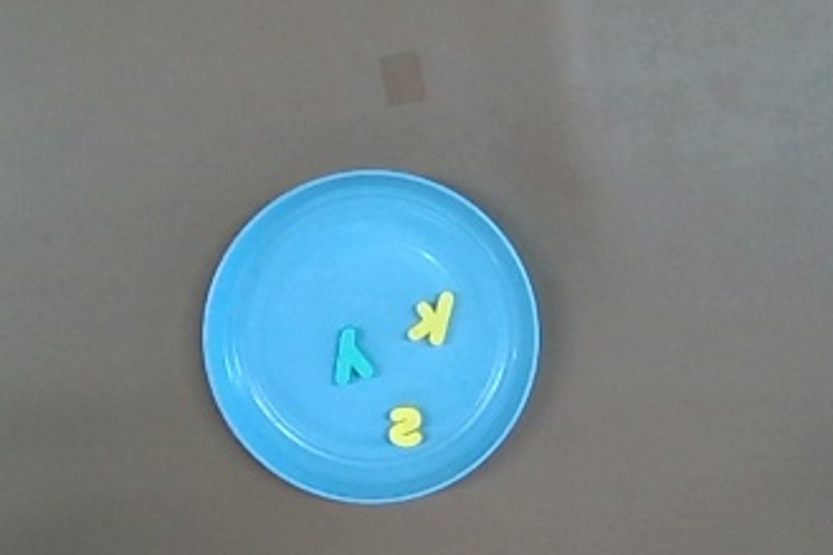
### The blue plate @ (x=383, y=416) width, in metres?
0.198 m

